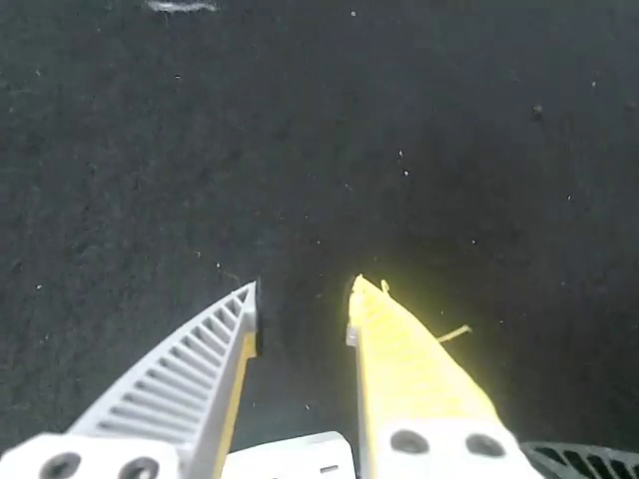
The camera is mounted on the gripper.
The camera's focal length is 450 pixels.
**Which one is closer to the lens, the surface at (190,180) or the surface at (472,103), in this image?**
The surface at (190,180)

**How far away does the surface at (330,238) sit from the point where this was shot?**
20.0cm

**If you measured from the camera, how much farther would the surface at (448,103) be than the surface at (234,236)?**
3.3cm

**Tell me how far into the scene the surface at (348,180) sits, measured from the camera.**
20.9cm

**how far away is the surface at (271,160) from the camera in this shot**
20.6cm

**Straight-line distance, the surface at (271,160) to the surface at (348,180)?**
3.7cm

